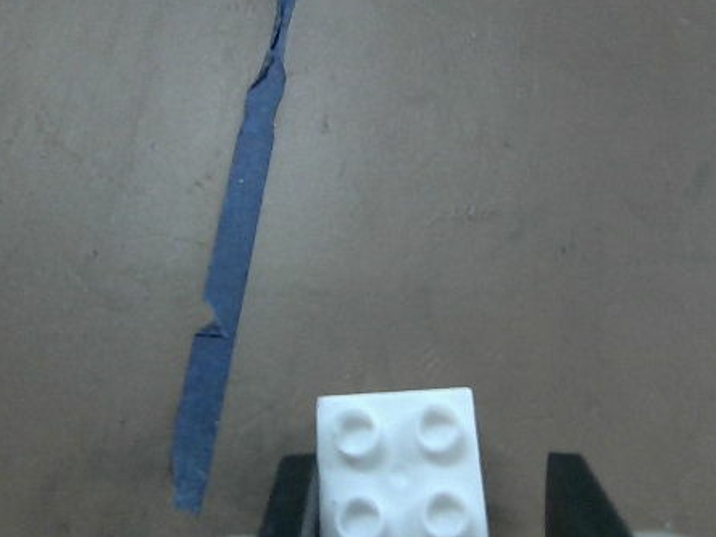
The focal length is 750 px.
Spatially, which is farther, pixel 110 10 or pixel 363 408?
pixel 110 10

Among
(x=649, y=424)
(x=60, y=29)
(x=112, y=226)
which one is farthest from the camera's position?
(x=60, y=29)

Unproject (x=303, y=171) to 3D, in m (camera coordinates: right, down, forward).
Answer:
(-0.014, -0.025, 0.192)

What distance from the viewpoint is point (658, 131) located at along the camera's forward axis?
0.188 meters

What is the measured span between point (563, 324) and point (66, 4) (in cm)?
16.8

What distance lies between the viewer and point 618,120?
19.0 centimetres

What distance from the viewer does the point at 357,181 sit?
0.190 m

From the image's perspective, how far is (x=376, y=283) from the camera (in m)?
0.180

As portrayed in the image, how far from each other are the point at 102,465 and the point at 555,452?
9.9 cm

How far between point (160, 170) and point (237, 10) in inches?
2.14

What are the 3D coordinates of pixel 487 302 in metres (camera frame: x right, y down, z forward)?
(0.031, 0.008, 0.176)

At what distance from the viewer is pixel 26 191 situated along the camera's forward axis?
0.647 ft

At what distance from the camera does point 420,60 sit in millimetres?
201

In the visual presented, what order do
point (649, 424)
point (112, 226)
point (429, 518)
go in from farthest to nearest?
1. point (112, 226)
2. point (649, 424)
3. point (429, 518)

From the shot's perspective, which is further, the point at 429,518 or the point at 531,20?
the point at 531,20

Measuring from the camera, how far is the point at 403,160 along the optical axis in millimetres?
191

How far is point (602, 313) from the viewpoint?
173 mm

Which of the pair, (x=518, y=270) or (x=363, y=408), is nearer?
(x=363, y=408)

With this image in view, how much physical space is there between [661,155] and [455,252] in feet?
0.193

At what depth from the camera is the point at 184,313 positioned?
18.2 centimetres

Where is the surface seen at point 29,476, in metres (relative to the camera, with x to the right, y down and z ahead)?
(-0.073, 0.046, 0.172)

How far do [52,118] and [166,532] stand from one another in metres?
0.114
